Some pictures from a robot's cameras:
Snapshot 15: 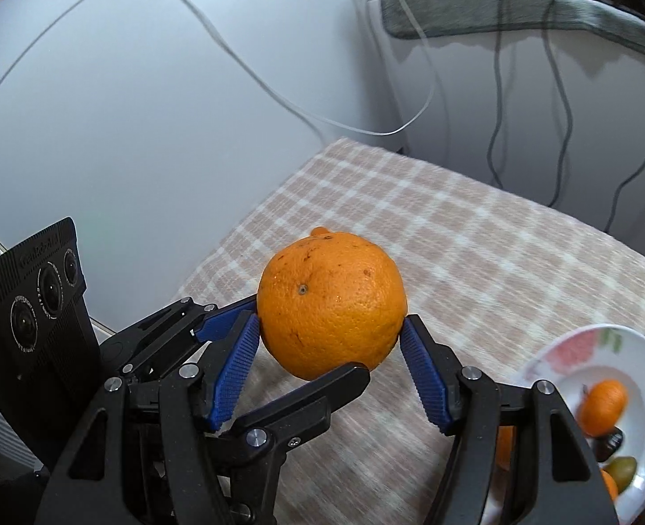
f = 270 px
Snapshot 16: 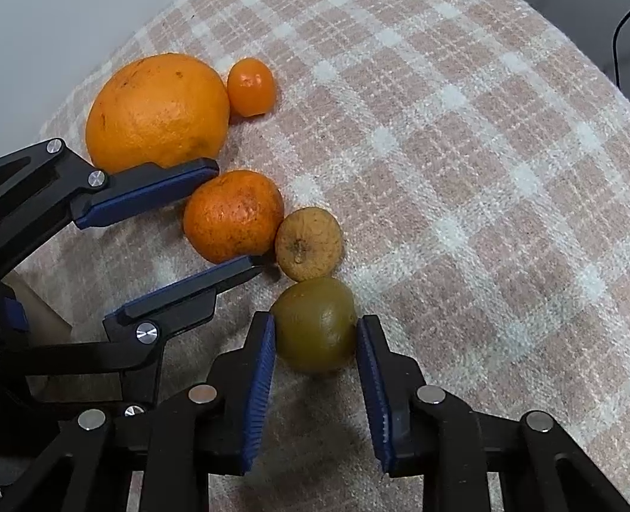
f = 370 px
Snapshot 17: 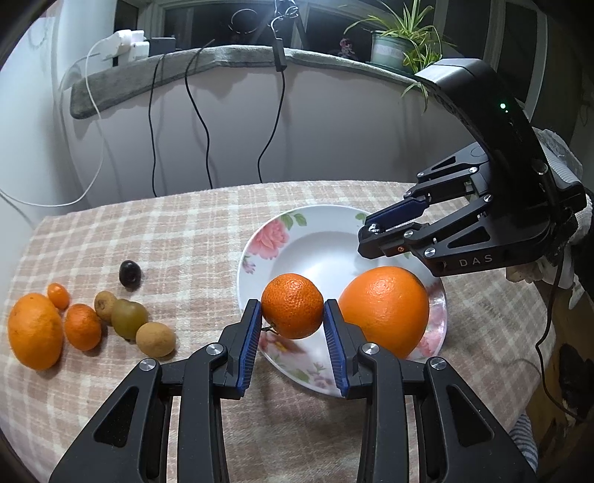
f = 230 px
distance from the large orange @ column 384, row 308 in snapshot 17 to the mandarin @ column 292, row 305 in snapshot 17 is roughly 5.3 cm
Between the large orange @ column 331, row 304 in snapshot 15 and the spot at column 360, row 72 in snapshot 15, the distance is 44.6 cm.
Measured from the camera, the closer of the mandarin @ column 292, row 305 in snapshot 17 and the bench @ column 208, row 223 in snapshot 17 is the mandarin.
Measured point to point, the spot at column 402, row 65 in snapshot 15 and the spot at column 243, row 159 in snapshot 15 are 31.9 cm apart.
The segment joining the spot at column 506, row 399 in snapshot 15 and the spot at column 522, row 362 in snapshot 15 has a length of 12.5 cm.
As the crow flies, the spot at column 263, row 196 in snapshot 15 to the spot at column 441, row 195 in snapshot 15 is 24.7 cm.
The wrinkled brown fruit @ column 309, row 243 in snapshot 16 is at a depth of 12.9 cm.
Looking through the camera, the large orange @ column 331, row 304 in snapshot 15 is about 10.4 cm away.
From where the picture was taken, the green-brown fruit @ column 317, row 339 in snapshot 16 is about 12.0 cm away.
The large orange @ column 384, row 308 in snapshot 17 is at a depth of 11.9 cm.
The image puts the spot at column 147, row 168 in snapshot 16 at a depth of 13.0 cm.
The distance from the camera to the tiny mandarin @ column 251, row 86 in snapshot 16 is 15.4 cm.
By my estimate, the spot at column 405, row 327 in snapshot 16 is 13.1 cm from the camera.
